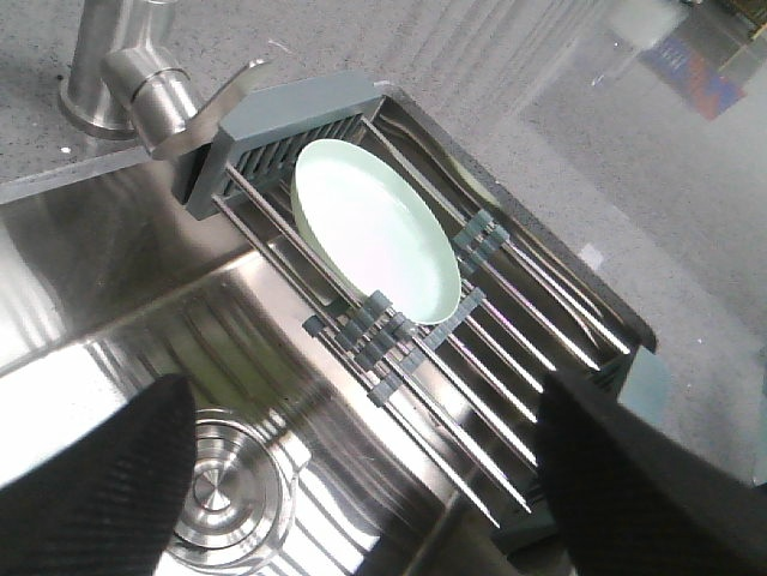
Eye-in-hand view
For alignment with the tap, the direction of travel is left.
The forward distance from the fingertips along the approach axis to the drying rack is 26 centimetres.
Projected onto the approach axis, the distance from the fingertips to the tap comes to 23 centimetres.
